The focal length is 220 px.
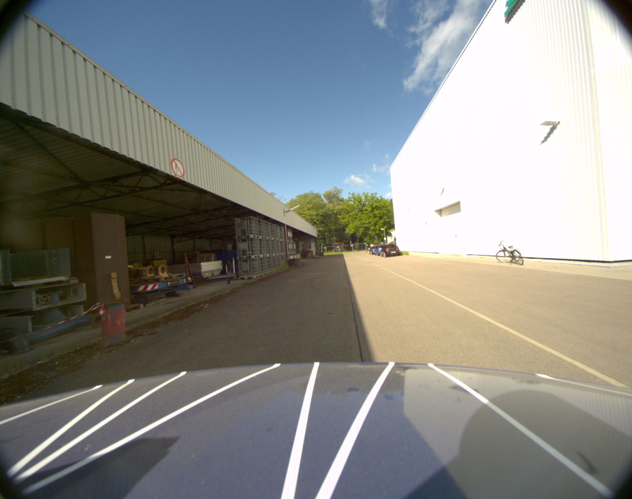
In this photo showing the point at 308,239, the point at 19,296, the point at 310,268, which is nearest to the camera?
the point at 19,296

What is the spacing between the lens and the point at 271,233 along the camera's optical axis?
654 inches

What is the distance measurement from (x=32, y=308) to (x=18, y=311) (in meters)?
0.20

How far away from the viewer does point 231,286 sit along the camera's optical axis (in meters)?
10.8

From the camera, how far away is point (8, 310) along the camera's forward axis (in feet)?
13.9

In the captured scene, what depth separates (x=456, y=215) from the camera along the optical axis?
64.1 feet

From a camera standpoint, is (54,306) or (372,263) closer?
(54,306)

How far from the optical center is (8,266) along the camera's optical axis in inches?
162

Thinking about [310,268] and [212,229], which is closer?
[310,268]

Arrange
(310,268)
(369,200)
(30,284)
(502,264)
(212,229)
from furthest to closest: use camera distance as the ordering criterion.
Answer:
(369,200) > (212,229) > (310,268) > (502,264) > (30,284)

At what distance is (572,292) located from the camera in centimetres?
571

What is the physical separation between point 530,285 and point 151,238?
28456 millimetres

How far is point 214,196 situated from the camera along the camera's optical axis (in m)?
8.78

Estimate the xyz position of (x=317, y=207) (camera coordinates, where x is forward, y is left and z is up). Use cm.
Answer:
(6181, 7, 1231)

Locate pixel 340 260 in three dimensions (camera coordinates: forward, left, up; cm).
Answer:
(2584, -269, -98)

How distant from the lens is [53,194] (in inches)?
376

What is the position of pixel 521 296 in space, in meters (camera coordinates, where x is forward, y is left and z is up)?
(5.84, -5.37, -1.18)

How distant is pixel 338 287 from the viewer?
9047mm

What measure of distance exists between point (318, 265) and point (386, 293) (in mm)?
14108

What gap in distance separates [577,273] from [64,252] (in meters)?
15.5

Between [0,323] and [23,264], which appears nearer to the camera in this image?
[0,323]

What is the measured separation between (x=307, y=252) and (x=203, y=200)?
23.8 m

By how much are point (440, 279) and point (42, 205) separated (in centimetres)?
1907
